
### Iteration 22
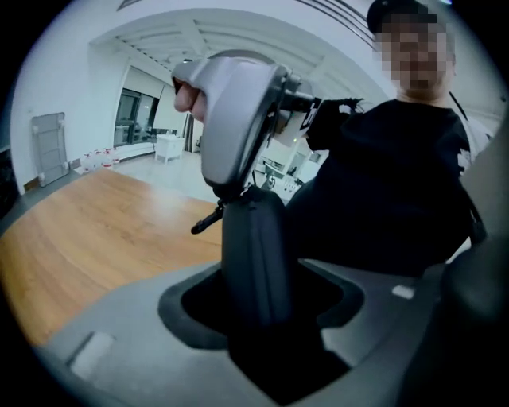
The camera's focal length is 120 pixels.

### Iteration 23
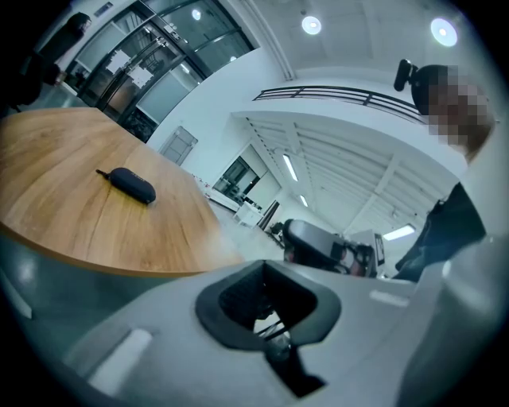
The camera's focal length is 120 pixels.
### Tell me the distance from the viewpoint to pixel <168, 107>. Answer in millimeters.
2106mm

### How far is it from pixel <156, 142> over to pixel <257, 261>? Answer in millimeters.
3606mm

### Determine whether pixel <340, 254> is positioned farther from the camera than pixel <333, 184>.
no

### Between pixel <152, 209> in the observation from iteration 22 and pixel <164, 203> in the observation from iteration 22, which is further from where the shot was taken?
pixel <164, 203> in the observation from iteration 22

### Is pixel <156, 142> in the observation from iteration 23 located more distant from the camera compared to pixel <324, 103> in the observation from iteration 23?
yes

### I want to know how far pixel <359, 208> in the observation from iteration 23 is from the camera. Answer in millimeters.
2434mm

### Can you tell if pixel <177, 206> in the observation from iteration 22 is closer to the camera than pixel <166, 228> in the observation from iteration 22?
no

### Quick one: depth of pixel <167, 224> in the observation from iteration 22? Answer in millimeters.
370mm

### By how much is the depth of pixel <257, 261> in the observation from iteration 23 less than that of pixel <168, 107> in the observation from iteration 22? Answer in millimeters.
2764mm

